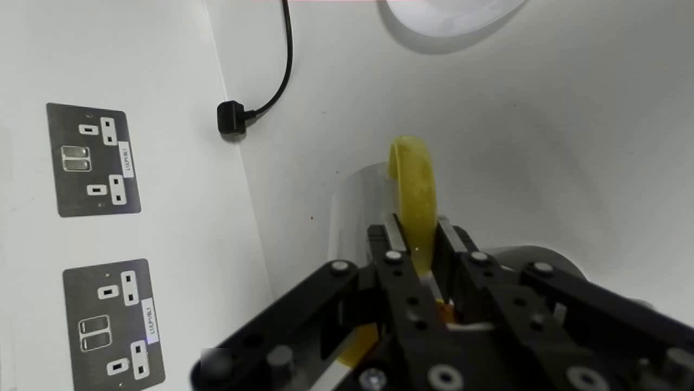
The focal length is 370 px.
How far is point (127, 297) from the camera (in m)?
0.434
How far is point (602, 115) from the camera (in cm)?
27.8
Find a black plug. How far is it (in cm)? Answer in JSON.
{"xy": [232, 115], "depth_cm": 55.8}
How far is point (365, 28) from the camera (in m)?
0.428
